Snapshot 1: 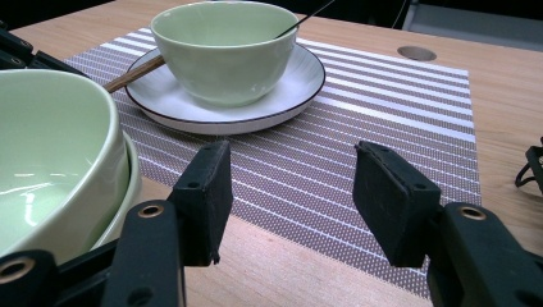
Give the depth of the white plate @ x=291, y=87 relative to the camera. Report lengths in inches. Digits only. 11.0
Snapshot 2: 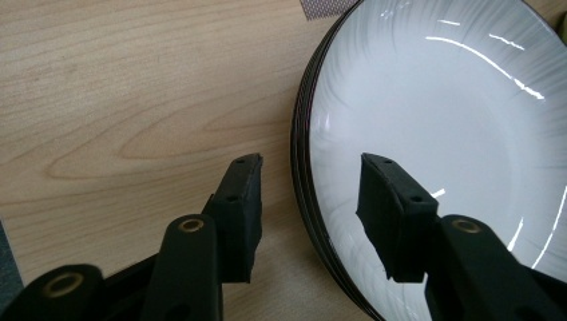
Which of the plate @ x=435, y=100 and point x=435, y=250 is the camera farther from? plate @ x=435, y=100
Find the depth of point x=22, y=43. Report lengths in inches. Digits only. 4.9
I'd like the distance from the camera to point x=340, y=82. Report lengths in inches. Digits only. 6.7
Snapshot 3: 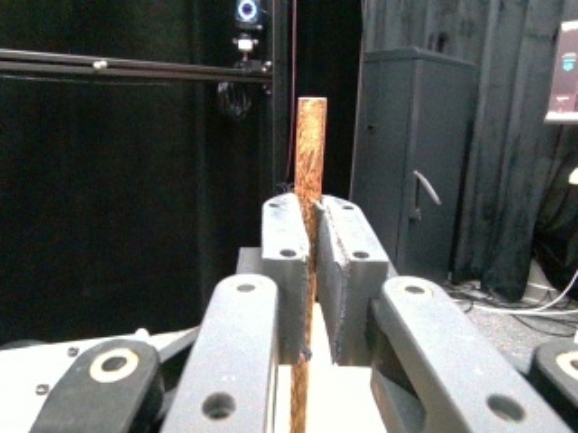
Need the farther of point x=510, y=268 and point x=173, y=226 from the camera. point x=510, y=268
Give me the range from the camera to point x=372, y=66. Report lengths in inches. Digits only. 57.6
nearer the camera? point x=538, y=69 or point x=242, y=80 point x=242, y=80
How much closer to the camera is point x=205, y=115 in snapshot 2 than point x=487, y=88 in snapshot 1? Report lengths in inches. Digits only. 5.9
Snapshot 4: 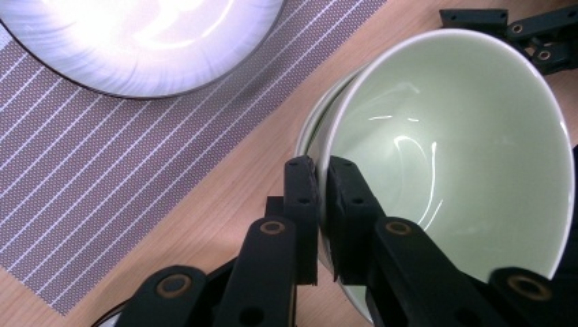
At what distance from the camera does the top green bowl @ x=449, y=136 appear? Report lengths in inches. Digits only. 7.4
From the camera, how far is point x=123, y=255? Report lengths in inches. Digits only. 7.9
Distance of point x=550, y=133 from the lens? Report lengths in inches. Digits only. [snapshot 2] 8.2
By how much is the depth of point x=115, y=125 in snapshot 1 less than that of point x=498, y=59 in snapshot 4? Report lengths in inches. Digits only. 0.9
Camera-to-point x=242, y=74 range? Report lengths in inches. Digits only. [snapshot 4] 8.4
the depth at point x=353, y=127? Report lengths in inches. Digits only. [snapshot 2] 7.0
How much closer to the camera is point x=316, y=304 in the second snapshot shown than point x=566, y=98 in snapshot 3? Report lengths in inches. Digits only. 51.4
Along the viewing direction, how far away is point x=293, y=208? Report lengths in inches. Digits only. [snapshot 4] 3.1
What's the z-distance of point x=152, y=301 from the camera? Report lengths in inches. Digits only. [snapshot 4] 2.1
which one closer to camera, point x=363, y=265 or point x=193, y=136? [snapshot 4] point x=363, y=265
